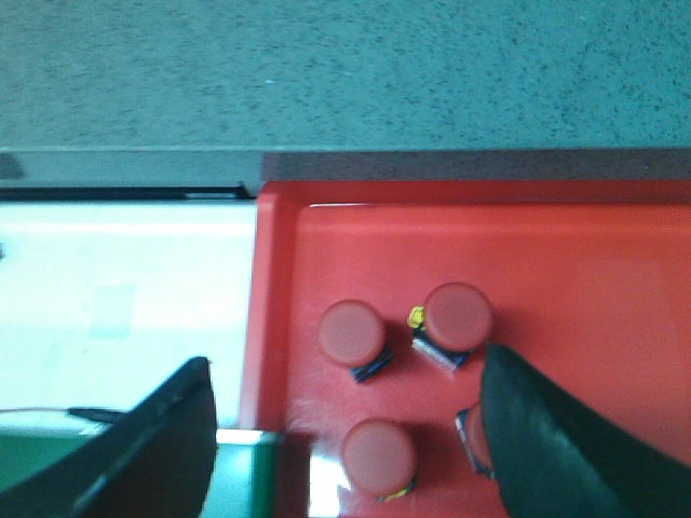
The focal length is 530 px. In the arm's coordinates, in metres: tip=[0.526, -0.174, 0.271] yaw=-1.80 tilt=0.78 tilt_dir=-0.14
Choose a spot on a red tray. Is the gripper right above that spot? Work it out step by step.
Red tray: at (581, 263)
Going straight down, the gripper lands at: (383, 441)
Error right in the image ~ 0.133 m
Error up in the image ~ 0.112 m
Image right, in the arm's axes = (cos(yaw), sin(yaw)) = (cos(-1.80), sin(-1.80)) = (-0.227, -0.974)
Image up, in the arm's axes = (-sin(yaw), cos(yaw)) = (0.974, -0.227)
Move = error right * image right + error up * image up = 0.133 * (-0.227, -0.974) + 0.112 * (0.974, -0.227) = (0.079, -0.155) m
New position = tip + move = (0.526, -0.174) + (0.079, -0.155) = (0.605, -0.329) m
Length of the move = sqrt(0.079**2 + (-0.155)**2) = 0.174 m
Lined up (within 0.02 m)? 0.174 >= 0.02, so no
